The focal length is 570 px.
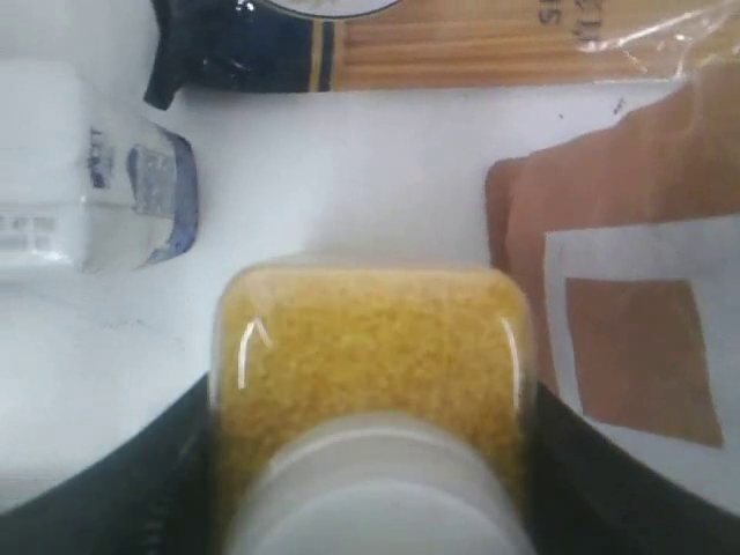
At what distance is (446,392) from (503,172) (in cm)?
14.2

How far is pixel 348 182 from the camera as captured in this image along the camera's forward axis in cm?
21.9

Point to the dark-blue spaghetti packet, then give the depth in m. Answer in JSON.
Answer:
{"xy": [405, 42], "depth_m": 0.198}

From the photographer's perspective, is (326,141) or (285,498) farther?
(326,141)

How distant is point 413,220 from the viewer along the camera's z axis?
0.725 ft

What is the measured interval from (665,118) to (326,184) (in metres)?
0.122

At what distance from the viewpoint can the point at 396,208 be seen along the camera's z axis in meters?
0.220

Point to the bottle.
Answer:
(371,347)

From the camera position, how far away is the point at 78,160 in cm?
11.6

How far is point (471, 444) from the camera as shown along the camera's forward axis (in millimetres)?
84

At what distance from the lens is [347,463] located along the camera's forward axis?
0.071 m

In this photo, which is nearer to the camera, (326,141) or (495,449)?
(495,449)

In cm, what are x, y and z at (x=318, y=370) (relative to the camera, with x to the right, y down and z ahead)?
(-0.7, 1.7, 8.3)

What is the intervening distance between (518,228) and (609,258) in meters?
0.047

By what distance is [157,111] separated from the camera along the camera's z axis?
21.2 cm

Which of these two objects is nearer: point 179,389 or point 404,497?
point 404,497

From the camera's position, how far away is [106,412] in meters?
0.211

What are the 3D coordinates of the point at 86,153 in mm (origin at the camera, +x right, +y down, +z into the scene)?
(-58, -20, 118)

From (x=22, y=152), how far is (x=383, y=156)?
5.21 inches
